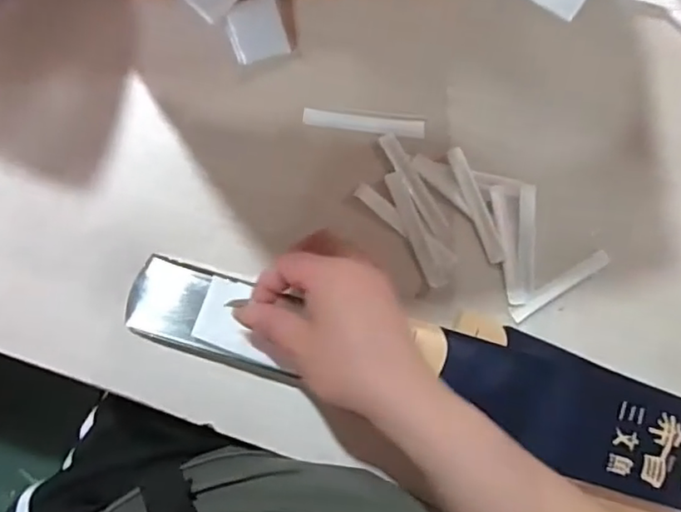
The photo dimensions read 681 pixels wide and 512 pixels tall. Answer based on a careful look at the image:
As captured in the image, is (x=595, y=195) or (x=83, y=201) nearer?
(x=83, y=201)

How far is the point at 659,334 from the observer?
1.520ft

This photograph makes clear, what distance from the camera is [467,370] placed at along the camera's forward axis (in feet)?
1.368

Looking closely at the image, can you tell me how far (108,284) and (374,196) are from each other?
19.8cm

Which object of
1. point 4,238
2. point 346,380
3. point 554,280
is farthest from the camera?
point 554,280

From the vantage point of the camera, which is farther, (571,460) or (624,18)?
(624,18)

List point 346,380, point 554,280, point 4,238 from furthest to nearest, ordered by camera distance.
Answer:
point 554,280 → point 4,238 → point 346,380

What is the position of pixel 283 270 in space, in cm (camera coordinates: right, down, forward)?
(-3.4, 0.8, 35.8)

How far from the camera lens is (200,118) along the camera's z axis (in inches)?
17.26

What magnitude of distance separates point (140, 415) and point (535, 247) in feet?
1.045

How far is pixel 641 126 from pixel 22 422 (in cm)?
103.4

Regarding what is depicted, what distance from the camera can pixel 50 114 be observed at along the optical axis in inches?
16.68

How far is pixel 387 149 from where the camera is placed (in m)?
0.446

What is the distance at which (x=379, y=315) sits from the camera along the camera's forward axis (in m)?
0.334

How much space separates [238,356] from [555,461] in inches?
9.21

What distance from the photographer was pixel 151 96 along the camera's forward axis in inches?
17.15

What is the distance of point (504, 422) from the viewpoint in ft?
1.365

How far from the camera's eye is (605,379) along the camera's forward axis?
17.02 inches

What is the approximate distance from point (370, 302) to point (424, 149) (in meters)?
0.165

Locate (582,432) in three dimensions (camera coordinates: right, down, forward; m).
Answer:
(0.172, 0.125, 0.426)

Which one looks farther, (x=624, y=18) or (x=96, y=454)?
(x=624, y=18)

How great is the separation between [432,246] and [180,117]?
207 mm

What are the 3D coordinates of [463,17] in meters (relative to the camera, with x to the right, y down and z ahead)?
(0.096, -0.185, 0.464)
